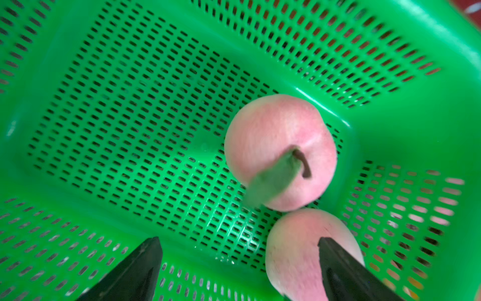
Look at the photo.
the leafed pink peach located at column 279, row 151 height off gripper centerline, wrist view (mm; use signs: + is up): 40
the bright green perforated plastic basket located at column 416, row 125 height off gripper centerline, wrist view (mm; use signs: + is up): 42
the pink-and-cream peach located at column 293, row 260 height off gripper centerline, wrist view (mm; count up as positive): -34
camera range to the pink-and-cream peach located at column 293, row 260 (mm): 121
